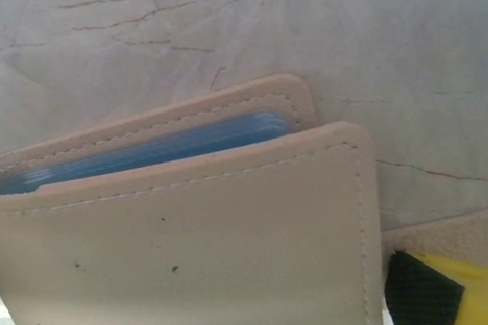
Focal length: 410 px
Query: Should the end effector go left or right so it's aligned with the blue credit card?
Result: Right
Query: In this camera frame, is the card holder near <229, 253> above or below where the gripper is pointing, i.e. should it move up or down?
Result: Up
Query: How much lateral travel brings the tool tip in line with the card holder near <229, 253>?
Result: 0.007 metres to the right
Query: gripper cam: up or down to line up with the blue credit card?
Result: Up
